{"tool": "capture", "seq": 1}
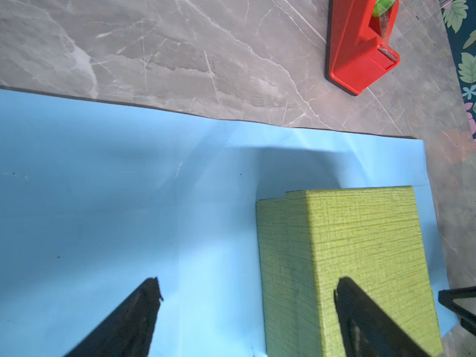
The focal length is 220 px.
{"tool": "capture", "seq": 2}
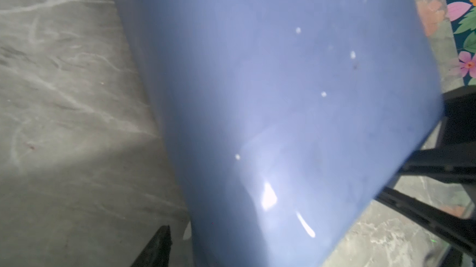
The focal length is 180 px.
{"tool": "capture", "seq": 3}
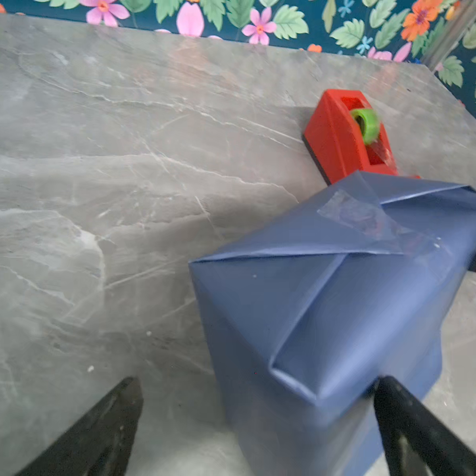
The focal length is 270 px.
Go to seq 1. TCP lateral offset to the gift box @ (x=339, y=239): Right 6.2 centimeters
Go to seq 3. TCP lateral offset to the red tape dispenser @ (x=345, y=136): Right 10.0 centimeters
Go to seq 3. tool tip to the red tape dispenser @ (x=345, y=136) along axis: 25.8 centimeters
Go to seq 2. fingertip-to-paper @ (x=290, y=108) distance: 7.5 centimeters
